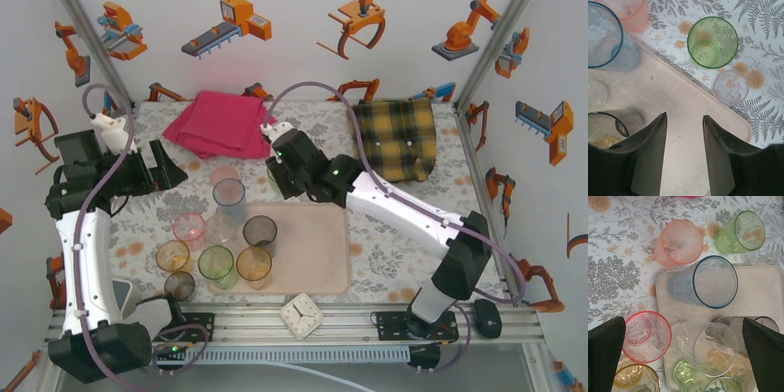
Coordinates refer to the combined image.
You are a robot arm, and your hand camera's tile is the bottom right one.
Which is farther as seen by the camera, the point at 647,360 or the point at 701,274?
the point at 701,274

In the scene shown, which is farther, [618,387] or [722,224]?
[722,224]

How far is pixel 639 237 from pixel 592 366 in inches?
13.26

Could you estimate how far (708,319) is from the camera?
450mm

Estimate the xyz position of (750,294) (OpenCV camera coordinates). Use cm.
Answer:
(17.1, 0.1, 50.7)

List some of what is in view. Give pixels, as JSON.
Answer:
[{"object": "pink glass", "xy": [647, 335]}]

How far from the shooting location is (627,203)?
38.2 centimetres

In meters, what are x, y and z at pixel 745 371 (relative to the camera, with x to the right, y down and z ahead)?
(0.104, 0.135, 0.331)

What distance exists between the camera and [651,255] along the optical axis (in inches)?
15.79

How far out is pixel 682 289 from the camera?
0.322 m

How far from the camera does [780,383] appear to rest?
3.55 inches

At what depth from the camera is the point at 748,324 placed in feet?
0.446

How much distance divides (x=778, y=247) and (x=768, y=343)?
0.536 metres

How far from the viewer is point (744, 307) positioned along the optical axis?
0.496 meters

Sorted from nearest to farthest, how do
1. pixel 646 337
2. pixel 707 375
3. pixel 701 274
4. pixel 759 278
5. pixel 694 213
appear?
pixel 707 375, pixel 701 274, pixel 646 337, pixel 694 213, pixel 759 278

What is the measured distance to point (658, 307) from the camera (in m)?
0.395

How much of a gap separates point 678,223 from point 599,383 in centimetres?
28.8

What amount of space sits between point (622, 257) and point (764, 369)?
0.337m
